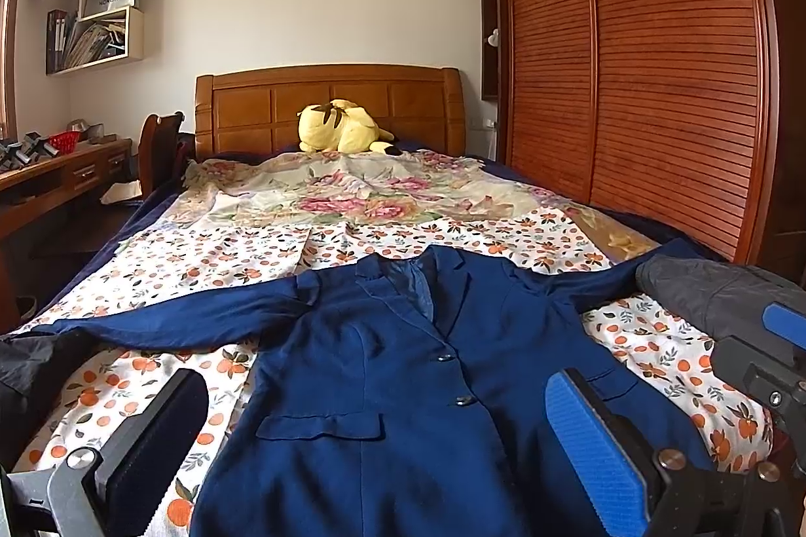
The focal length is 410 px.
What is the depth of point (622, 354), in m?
0.486
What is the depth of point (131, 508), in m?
0.064
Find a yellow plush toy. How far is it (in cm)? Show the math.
Position in the image: (340, 124)
Endpoints: (298, 126), (378, 126)
Size in pixels = 378 − 298 = 80 px
Actual size ≈ 37.4 cm
Distance = focal length × actual size ÷ size in pixels = 410 × 37.4 ÷ 80 = 191.7 cm
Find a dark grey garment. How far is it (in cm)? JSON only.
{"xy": [718, 298], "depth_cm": 45.9}
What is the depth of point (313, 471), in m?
0.319
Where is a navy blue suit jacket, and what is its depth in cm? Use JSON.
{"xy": [391, 475], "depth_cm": 32.2}
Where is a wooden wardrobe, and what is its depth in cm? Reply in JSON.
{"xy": [664, 61], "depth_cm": 80.8}
